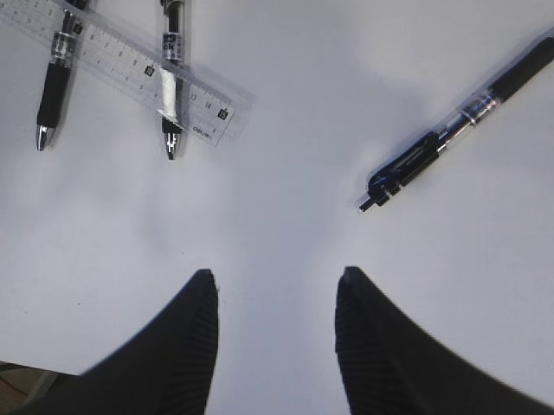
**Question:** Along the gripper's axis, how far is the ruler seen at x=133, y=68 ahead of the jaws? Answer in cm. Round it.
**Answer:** 16 cm.

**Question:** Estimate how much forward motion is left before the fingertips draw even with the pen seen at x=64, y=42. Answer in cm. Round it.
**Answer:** 17 cm.

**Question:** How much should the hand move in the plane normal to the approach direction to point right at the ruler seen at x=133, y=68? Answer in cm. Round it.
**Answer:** 8 cm to the left and 4 cm up.

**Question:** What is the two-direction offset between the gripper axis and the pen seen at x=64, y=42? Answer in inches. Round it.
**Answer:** 5 in to the left and 2 in up.

